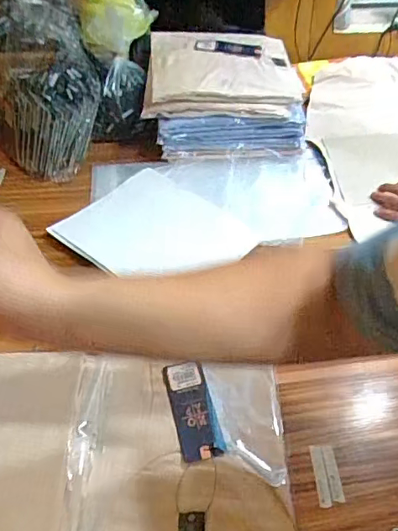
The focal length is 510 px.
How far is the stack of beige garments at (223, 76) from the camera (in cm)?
89.8
